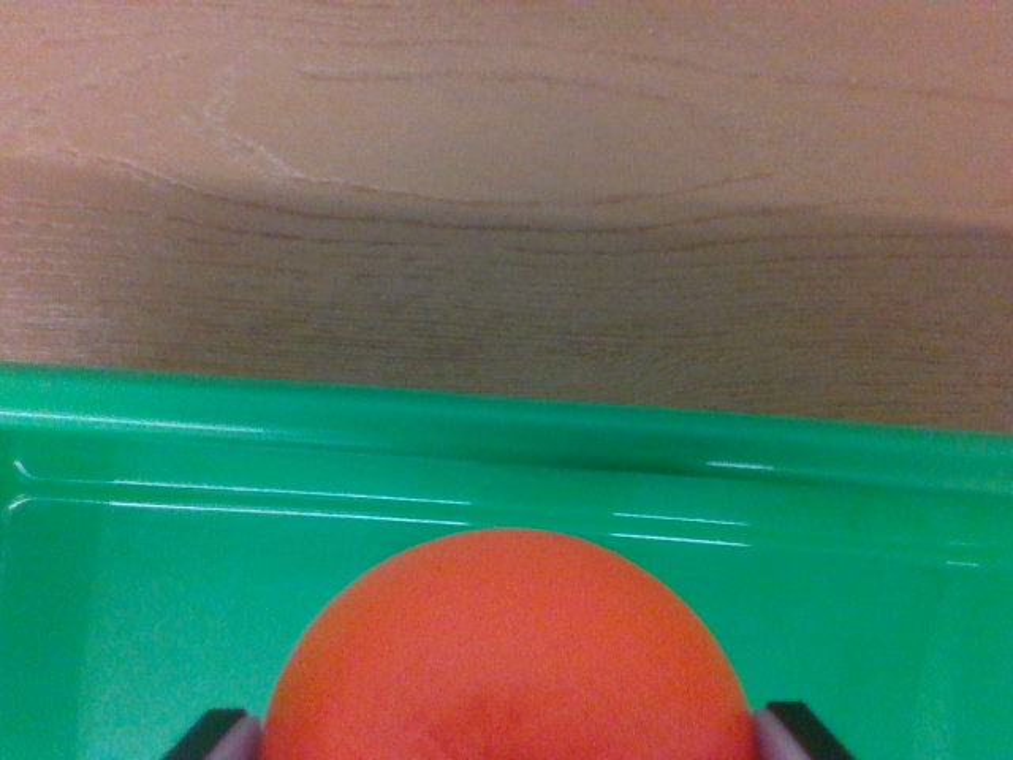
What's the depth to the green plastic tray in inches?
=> Approximately 12.2 inches.
